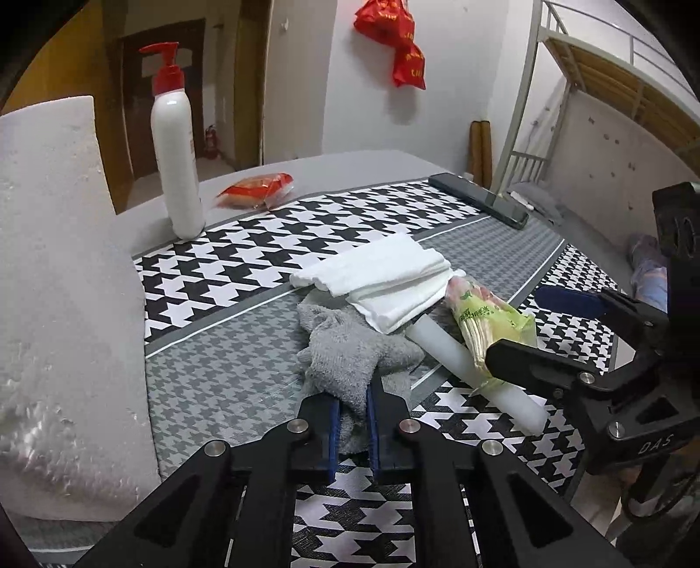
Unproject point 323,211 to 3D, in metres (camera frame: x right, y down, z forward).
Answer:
(-0.031, -0.099, 0.276)

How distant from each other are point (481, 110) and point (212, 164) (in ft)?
9.497

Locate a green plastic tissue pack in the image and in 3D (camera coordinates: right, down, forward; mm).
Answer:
(491,319), at (78, 8, 136)

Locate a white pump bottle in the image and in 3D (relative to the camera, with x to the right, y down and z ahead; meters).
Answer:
(177, 144), at (-0.144, -0.132, 0.159)

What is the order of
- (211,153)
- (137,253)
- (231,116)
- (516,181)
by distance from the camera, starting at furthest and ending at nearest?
(211,153) > (231,116) > (516,181) > (137,253)

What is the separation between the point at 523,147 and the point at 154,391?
8.229 feet

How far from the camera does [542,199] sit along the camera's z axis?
1.186 meters

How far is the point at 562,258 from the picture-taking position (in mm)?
291

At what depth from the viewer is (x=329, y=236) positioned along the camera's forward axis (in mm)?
244

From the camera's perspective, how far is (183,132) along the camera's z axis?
0.157 meters

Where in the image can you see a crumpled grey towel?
[350, 348]

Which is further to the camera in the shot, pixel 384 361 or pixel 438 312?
pixel 438 312

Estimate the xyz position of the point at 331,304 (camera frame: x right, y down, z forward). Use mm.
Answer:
(-12, 0, 165)

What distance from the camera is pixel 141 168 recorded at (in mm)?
2292

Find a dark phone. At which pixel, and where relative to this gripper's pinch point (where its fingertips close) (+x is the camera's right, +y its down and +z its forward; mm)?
[482, 199], offset (193, -190, 213)

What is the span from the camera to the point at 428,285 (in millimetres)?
190

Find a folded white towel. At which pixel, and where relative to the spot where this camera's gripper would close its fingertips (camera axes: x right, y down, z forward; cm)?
[385, 280], offset (2.1, -4.9, 3.5)

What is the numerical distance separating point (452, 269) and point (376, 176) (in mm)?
227

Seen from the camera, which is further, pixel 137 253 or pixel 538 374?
pixel 137 253

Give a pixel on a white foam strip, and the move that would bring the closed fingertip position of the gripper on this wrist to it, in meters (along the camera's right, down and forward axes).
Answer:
(459,362), offset (0.062, -0.001, 0.013)

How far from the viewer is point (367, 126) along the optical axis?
121.3cm

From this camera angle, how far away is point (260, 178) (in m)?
0.274

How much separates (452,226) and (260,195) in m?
0.217
